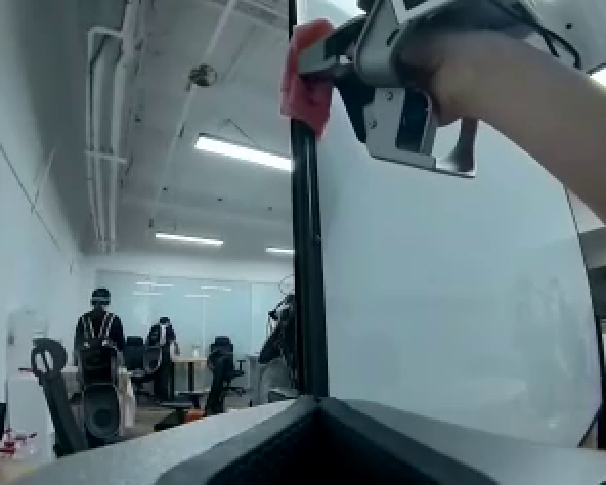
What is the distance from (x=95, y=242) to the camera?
3657 millimetres

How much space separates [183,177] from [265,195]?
1231 mm

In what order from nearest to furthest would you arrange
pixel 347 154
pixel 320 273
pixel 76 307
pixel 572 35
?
pixel 320 273 < pixel 347 154 < pixel 572 35 < pixel 76 307

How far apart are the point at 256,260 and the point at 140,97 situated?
249.5cm

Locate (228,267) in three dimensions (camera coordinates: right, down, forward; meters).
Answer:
(-1.007, 0.330, 4.090)

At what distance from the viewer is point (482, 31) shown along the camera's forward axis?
151mm

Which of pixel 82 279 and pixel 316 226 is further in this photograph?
pixel 82 279

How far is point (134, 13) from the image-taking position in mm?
1415

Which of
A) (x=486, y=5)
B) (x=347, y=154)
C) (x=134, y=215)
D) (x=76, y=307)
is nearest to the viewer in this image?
(x=486, y=5)

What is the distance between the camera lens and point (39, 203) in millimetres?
2208

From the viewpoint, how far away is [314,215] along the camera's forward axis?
251 millimetres

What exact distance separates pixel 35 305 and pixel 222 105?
265.4 cm

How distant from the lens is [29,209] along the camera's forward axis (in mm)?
2002

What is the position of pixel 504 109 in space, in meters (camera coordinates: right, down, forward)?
(0.121, -0.081, 0.157)

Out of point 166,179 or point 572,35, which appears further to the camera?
point 166,179

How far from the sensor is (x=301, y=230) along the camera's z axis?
0.245 metres

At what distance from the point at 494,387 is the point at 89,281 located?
429.6 centimetres

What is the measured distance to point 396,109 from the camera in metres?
0.193

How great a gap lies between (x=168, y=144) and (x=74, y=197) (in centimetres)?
137.2

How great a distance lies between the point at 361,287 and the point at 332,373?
77mm

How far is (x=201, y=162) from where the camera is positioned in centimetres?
381.7

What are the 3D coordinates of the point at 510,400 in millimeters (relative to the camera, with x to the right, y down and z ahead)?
(300, 229, 366)
